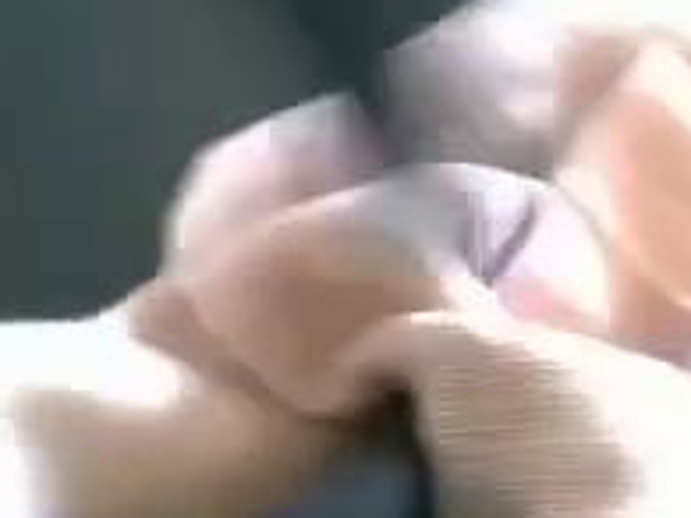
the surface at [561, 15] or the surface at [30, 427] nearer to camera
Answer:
surface at [30, 427]
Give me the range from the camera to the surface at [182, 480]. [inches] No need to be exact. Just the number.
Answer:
4
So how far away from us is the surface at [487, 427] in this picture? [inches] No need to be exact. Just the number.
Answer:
3
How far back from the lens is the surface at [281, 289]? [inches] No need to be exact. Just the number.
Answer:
4
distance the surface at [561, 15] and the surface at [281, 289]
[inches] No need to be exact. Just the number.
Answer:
2
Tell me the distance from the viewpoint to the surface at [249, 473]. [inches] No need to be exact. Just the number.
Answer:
4
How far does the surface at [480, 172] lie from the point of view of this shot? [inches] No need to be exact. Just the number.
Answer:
4
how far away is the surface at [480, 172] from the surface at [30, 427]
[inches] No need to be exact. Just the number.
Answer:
2
